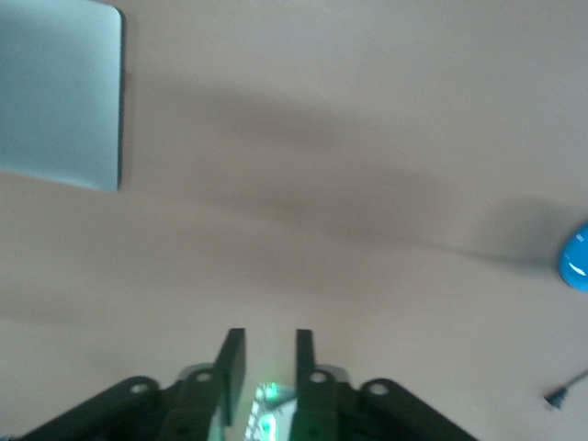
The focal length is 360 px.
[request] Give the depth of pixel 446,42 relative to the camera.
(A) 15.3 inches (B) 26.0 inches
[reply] A
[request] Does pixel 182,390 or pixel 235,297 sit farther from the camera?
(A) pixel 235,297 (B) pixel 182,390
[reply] A
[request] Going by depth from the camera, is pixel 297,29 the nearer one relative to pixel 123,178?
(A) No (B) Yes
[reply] B
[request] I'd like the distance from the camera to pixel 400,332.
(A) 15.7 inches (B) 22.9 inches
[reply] B
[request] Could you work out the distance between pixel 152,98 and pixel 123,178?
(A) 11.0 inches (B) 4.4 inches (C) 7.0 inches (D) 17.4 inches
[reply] B
